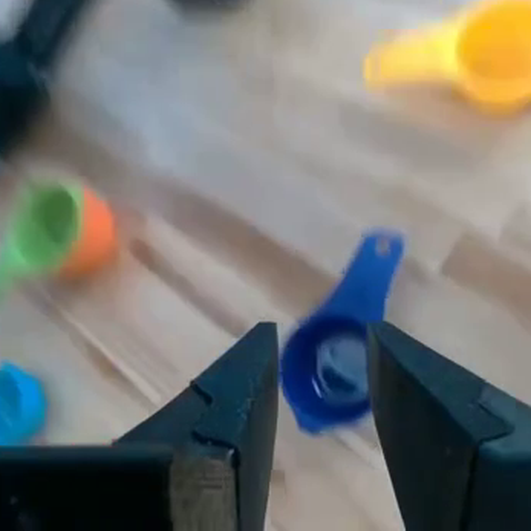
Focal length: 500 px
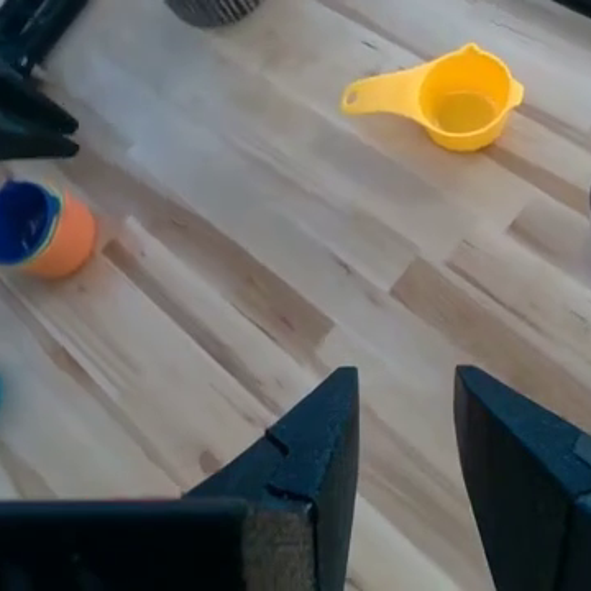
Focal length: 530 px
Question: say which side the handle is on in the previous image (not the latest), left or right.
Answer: right

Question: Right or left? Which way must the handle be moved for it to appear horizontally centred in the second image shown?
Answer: left

